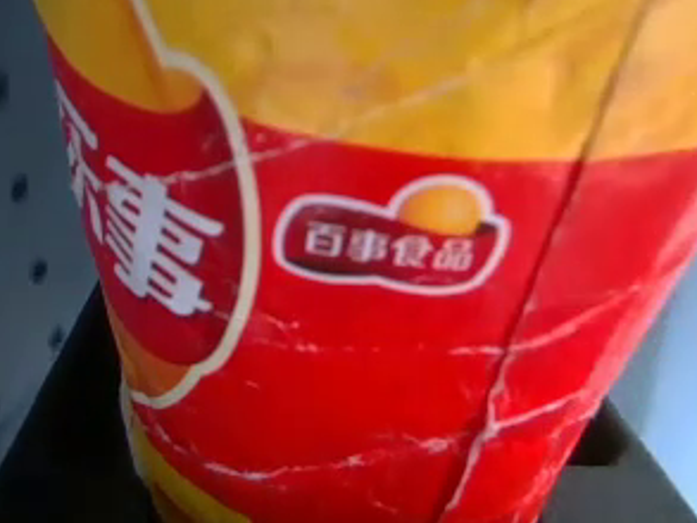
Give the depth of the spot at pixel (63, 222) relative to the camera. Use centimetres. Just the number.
17.2

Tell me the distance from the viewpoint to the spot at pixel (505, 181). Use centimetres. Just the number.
4.6

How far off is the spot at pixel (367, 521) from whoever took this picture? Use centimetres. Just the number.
6.7

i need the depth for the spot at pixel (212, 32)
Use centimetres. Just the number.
4.1

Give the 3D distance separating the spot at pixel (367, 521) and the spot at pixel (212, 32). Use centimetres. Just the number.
4.3

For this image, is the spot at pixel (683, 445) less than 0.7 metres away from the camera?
yes

